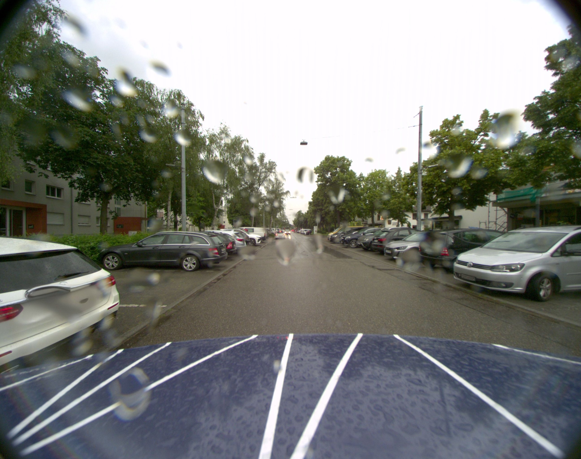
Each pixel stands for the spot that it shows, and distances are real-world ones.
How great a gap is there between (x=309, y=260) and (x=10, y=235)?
20.8 meters

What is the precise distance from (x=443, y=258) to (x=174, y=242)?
32.1 feet

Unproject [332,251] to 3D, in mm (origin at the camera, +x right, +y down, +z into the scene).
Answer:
(3183, 1535, 16108)

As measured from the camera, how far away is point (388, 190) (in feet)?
90.4

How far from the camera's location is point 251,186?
35.1m

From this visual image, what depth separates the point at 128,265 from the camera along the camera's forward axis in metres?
7.31

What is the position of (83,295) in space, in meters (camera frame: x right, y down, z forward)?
(-2.59, 0.78, 2.54)

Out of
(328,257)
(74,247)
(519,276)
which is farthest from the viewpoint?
(328,257)

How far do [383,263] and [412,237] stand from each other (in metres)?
2.24

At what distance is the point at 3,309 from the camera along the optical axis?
191 centimetres

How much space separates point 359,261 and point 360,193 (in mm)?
26066

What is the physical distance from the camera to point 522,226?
59.8ft

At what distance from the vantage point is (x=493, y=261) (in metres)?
5.11

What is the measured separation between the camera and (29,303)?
204cm

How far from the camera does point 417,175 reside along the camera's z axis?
19.5m

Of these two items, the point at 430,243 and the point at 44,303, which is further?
the point at 430,243

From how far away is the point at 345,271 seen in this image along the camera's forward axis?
8.22 meters

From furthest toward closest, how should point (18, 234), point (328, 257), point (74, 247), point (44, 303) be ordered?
point (18, 234), point (328, 257), point (74, 247), point (44, 303)

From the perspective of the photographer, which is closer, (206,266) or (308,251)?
(206,266)

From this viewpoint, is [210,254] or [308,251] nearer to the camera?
[210,254]

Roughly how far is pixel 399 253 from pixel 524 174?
336 inches

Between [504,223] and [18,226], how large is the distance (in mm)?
42589

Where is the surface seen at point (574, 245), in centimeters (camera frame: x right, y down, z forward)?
(622, 30, 449)
